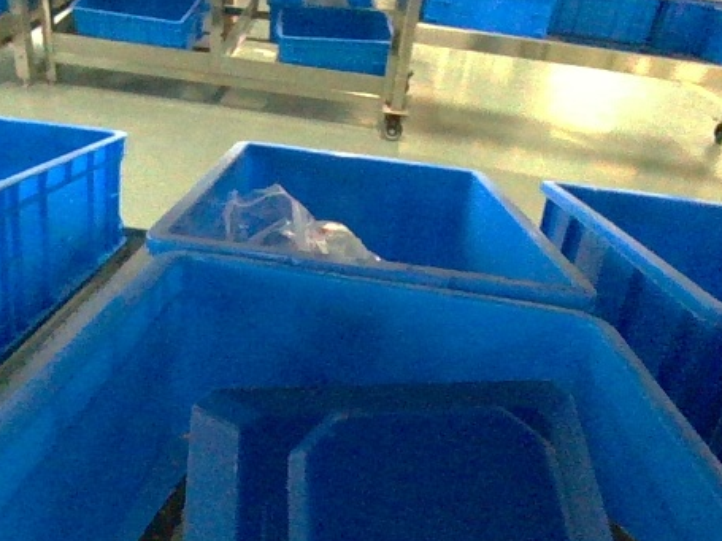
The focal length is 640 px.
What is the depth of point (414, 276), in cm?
47.4
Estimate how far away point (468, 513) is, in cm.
6.5
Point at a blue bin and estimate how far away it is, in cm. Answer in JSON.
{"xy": [468, 243], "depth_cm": 83.2}
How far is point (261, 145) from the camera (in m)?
0.887
